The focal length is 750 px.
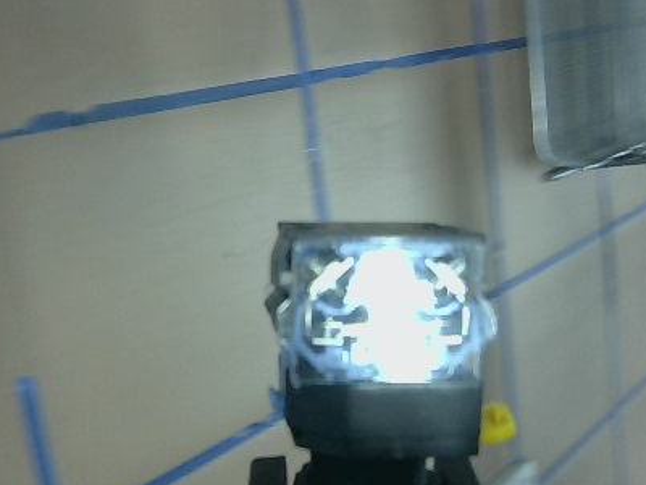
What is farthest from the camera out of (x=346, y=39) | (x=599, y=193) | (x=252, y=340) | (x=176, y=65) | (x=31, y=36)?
(x=599, y=193)

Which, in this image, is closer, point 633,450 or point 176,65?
point 176,65

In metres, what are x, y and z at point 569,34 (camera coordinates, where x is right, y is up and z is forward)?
(0.266, 0.225, 0.816)

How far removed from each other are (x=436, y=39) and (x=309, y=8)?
0.524ft

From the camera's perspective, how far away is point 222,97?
19.88 inches

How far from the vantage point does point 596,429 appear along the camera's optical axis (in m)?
0.946

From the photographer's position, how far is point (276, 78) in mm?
539

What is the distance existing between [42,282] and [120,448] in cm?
11.8

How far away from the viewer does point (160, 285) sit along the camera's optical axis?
18.79 inches

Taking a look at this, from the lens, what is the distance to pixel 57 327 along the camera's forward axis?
0.428 metres

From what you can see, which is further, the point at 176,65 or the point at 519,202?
the point at 519,202

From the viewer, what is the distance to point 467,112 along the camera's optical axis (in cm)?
71.0

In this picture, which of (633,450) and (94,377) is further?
(633,450)

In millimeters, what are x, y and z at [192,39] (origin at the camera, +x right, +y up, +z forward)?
(-85, 132, 485)

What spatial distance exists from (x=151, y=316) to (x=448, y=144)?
13.45 inches

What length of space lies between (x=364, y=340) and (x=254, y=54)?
16.94 inches

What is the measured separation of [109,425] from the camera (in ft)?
1.494

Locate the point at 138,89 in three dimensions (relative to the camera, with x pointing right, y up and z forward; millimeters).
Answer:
(-114, 94, 458)

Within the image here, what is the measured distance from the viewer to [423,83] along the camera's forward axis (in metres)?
0.661

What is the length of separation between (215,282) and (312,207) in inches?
4.15

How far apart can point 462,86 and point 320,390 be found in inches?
24.35

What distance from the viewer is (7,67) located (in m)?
0.400

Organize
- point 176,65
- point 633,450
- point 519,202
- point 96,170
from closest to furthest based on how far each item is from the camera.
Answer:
point 96,170
point 176,65
point 519,202
point 633,450
